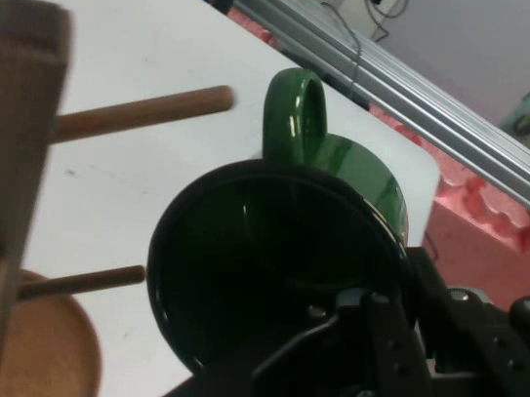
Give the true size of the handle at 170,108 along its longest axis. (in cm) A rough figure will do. close to 6 cm
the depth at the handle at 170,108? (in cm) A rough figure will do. 20 cm.
